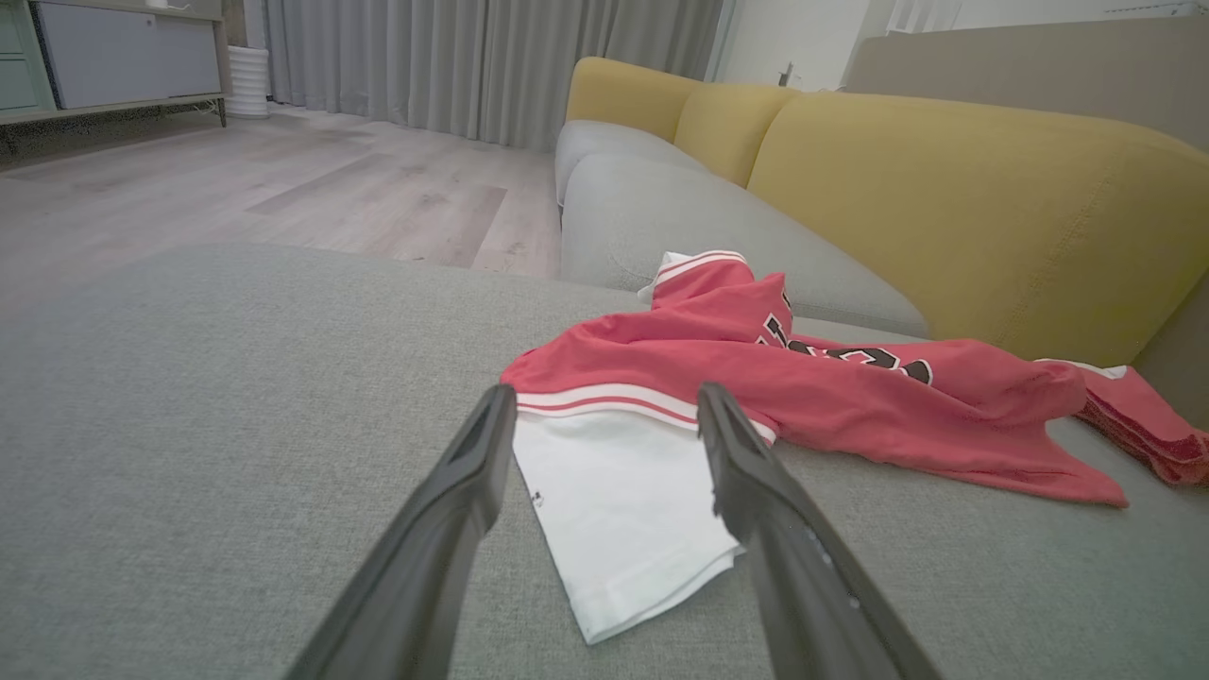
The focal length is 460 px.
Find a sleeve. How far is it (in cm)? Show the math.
Pixel: (613, 490)
Edge pixels: (594, 412), (667, 610)
Apparent size = sqrt((667 - 594)^2 + (610 - 412)^2) = 211 px
True size ≈ 10.1 cm
Distance from the camera = focal length * true size / apparent size = 460 * 10.1 / 211 = 22.0 cm
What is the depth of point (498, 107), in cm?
329.6
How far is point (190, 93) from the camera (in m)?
1.972
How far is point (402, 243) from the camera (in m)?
1.417
